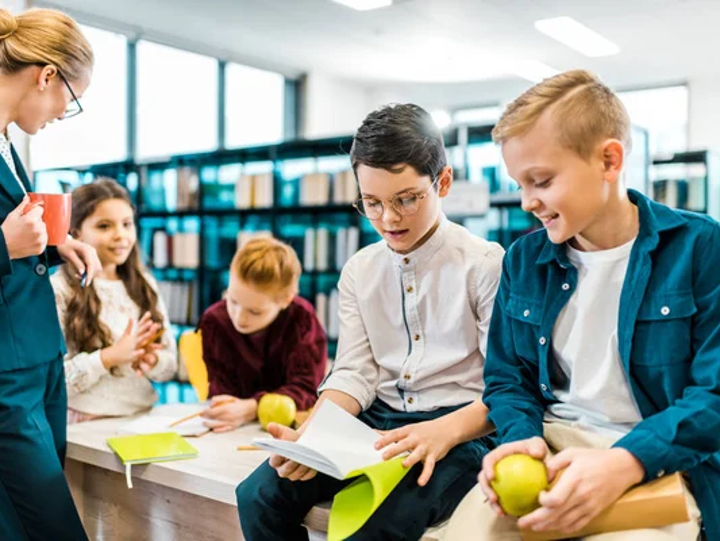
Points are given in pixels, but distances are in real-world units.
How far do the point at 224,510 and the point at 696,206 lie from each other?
4.25 m

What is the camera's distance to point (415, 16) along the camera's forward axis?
22.7 ft

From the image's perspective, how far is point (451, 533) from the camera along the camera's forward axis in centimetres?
130

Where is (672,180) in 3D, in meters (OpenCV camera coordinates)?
(2.17, -0.62, 5.13)

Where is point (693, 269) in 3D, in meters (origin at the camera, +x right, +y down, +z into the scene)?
(0.56, 0.00, 1.24)

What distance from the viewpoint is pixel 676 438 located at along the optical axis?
44.3 inches

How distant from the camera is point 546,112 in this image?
1.23m

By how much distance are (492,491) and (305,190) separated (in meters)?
4.30

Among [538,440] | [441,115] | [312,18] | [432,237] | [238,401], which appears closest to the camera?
[538,440]

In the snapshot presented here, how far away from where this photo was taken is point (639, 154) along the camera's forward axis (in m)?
4.37

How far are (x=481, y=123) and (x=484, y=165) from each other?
25 centimetres

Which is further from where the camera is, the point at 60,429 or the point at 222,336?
the point at 222,336

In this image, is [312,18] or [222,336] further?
[312,18]

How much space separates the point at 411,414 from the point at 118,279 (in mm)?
1226

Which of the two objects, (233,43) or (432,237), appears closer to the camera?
(432,237)

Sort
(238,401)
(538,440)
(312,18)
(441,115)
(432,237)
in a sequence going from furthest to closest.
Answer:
(441,115) > (312,18) > (238,401) > (432,237) > (538,440)

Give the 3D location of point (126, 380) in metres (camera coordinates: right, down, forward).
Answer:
(-0.73, 0.34, 2.34)

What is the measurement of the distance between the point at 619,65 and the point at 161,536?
7.98 meters

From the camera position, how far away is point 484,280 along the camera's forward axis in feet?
5.45

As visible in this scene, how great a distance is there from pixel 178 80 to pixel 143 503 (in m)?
6.59

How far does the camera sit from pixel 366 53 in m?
8.37

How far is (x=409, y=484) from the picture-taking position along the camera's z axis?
1399 millimetres

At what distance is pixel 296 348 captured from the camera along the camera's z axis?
7.48 feet
